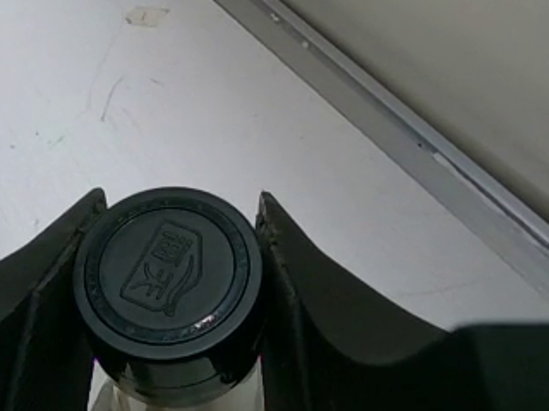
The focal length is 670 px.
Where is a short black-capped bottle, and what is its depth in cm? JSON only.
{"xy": [168, 264], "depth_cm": 10.7}
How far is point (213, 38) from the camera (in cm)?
49.8
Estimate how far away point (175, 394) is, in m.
0.11
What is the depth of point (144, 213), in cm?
11.4
